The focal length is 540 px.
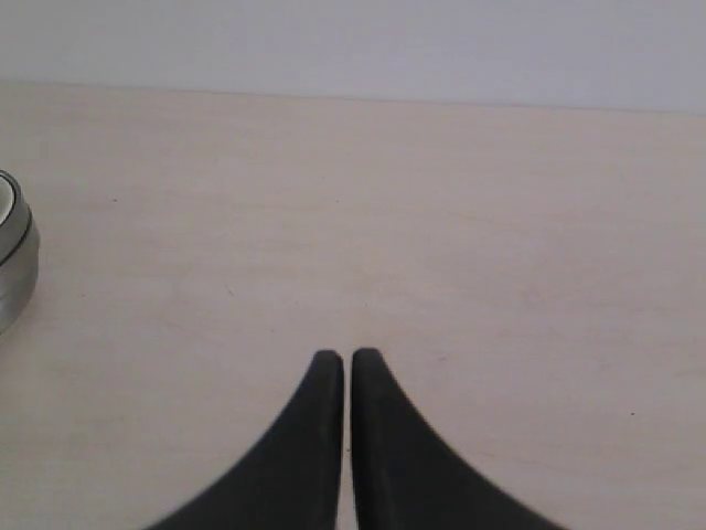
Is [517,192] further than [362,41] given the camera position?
No

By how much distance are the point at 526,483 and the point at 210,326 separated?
0.690 feet

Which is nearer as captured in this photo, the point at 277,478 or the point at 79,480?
the point at 277,478

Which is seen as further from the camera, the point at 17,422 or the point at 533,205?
the point at 533,205

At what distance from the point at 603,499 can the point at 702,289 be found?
21.0 centimetres

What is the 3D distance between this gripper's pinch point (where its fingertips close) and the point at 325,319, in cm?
25.2

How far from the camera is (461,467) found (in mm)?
73

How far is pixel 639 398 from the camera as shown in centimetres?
32.7

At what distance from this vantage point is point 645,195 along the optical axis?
1.698ft

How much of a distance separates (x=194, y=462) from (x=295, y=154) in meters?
0.35

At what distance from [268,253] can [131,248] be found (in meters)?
0.11

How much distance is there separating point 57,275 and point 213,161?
0.20 m

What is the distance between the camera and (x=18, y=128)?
1.952ft

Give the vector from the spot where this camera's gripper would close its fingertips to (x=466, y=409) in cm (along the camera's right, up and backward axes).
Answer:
(6.7, -6.4, -19.6)

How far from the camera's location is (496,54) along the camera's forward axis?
64.7 cm

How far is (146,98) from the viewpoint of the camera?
2.209 feet

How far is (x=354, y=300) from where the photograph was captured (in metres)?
0.39

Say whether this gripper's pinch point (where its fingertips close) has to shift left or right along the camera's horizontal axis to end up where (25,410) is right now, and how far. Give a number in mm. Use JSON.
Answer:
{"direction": "left", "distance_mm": 181}

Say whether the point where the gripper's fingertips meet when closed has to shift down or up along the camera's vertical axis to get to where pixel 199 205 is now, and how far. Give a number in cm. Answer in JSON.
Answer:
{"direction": "up", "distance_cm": 6.5}

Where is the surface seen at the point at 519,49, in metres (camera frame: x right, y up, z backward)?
(0.196, 0.227, -0.642)

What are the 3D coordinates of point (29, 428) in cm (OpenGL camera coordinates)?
(-17.5, -10.1, -29.7)

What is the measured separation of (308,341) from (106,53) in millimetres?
522

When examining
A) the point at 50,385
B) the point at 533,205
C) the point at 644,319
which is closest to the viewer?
the point at 50,385

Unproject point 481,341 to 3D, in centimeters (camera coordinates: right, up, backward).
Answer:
(8.6, -6.5, -36.0)

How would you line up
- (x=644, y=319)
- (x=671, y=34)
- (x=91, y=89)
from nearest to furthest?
1. (x=644, y=319)
2. (x=671, y=34)
3. (x=91, y=89)

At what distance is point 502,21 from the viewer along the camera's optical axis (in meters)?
0.62

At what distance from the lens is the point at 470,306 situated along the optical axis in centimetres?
38.6
